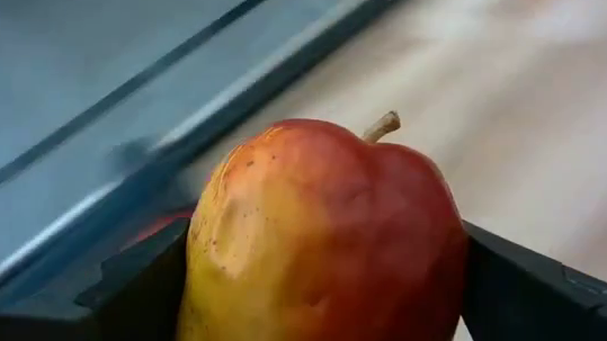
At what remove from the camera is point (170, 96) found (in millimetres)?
1461

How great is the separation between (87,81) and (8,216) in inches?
25.15

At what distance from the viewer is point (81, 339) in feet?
0.178

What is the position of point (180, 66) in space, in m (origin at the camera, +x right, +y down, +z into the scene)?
(-0.522, -0.440, 1.521)

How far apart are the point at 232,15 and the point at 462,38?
1.497 m

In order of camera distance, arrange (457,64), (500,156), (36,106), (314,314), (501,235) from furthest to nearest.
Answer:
(36,106)
(457,64)
(500,156)
(501,235)
(314,314)

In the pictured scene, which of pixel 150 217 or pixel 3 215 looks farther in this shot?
pixel 3 215

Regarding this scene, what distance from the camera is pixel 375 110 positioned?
0.300 metres

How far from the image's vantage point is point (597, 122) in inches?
10.61

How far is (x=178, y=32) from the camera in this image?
1.627m

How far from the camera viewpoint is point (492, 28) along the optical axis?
0.317 meters

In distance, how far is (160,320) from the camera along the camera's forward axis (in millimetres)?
80

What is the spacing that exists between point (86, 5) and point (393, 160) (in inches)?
87.67

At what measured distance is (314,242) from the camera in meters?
0.072

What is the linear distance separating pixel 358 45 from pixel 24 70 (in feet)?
6.384

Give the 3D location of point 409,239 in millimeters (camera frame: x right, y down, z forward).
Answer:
(22, 14, 78)

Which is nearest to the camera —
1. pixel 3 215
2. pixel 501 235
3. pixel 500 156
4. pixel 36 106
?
pixel 501 235

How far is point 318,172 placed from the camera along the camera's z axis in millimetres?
77

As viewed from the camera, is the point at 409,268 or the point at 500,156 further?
the point at 500,156

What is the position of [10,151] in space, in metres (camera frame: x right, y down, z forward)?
(-1.233, -0.081, 1.460)

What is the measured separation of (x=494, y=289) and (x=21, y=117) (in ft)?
6.396

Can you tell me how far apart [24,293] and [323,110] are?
27.3cm

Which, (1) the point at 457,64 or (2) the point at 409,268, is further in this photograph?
(1) the point at 457,64
